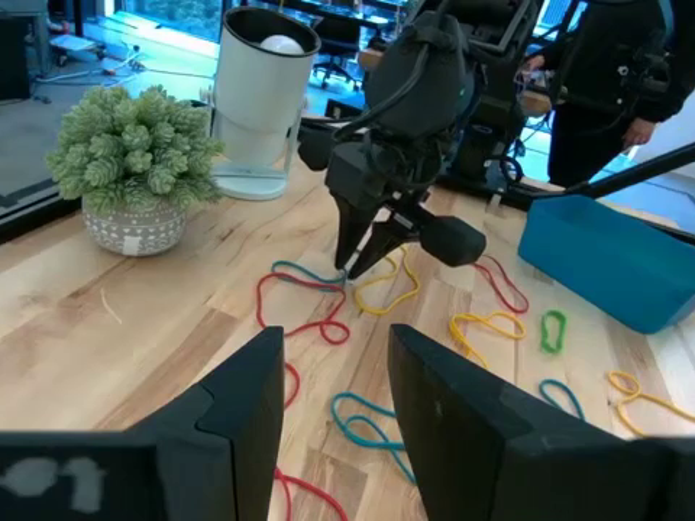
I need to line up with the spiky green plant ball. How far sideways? left 14.2 cm
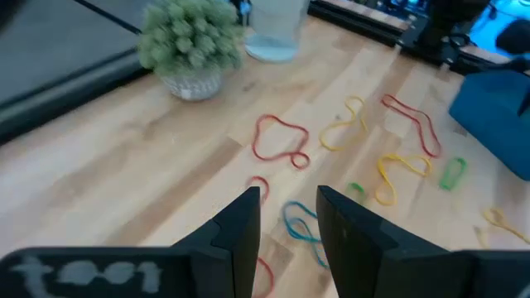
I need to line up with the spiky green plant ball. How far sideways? left 10.5 cm
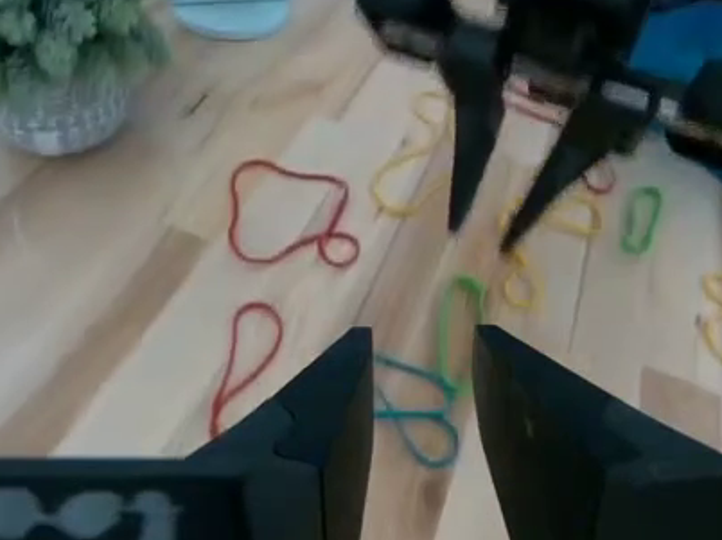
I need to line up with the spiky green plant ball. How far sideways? left 19.1 cm
